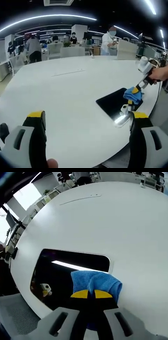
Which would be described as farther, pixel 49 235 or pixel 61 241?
pixel 49 235

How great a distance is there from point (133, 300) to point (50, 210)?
64.9 cm

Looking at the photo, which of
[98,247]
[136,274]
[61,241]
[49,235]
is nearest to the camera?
[136,274]

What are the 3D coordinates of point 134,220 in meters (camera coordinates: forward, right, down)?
(0.166, 0.153, -0.111)

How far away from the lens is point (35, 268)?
21.3 cm

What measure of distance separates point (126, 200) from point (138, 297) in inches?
14.49

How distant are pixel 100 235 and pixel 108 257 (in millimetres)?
64

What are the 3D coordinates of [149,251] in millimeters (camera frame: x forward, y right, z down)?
(120, 153, -12)

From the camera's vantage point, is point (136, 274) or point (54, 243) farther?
point (54, 243)

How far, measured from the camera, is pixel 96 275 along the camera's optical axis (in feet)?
0.388

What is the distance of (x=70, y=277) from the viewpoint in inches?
6.11

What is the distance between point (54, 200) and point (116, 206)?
0.689 metres

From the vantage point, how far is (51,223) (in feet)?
1.012

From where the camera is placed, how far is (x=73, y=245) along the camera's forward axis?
0.193 m

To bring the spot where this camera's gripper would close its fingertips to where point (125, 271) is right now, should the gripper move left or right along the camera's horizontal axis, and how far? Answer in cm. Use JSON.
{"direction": "right", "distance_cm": 6.5}

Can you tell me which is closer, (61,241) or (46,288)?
(46,288)

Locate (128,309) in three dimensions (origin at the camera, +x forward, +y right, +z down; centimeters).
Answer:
(9.3, 8.2, 10.2)

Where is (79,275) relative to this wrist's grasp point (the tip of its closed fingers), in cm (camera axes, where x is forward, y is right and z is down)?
(0.1, -2.5, -2.3)

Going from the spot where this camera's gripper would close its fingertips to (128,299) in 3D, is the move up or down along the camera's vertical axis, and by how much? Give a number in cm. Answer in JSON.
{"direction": "down", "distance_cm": 2.4}

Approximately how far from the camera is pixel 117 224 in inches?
7.00

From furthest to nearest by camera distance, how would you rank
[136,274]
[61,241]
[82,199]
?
1. [82,199]
2. [61,241]
3. [136,274]

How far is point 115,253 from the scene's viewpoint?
0.482ft

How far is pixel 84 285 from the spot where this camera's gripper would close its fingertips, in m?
0.018

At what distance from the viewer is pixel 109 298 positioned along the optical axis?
7.9 centimetres

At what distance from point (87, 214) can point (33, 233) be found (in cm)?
34.0

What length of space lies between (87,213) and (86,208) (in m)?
0.041

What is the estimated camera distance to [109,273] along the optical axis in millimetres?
133
